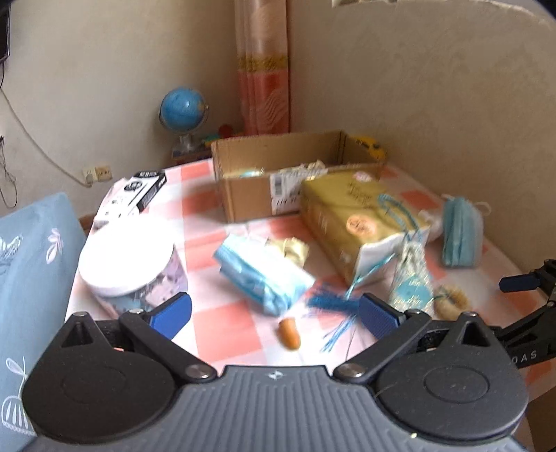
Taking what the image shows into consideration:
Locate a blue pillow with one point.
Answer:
(31,264)

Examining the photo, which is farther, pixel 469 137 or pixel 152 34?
pixel 152 34

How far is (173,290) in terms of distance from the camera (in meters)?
0.230

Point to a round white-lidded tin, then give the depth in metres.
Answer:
[129, 264], 0.193 metres

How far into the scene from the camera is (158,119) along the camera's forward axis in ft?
3.567

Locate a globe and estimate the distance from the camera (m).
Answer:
(183, 111), 0.939 m

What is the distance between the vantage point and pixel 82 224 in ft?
3.941

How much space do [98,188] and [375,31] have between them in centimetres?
140.2

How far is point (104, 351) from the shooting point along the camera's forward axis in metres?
0.060

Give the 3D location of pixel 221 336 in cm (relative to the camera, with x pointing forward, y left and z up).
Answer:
(21.5, 4.7, -9.1)

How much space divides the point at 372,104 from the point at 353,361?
57.2 cm

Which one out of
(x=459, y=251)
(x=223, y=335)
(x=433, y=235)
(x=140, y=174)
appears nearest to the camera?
(x=223, y=335)

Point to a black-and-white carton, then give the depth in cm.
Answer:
[139, 193], 38.0 cm

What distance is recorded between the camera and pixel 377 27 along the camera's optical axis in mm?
379

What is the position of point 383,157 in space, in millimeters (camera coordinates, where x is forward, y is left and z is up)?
(479, -221, 154)

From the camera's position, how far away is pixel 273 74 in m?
0.785

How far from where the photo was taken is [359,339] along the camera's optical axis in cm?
20.5

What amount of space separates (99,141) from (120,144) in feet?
0.394

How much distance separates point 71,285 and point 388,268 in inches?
33.19

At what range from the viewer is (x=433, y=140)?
373mm

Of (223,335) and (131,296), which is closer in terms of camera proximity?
(131,296)
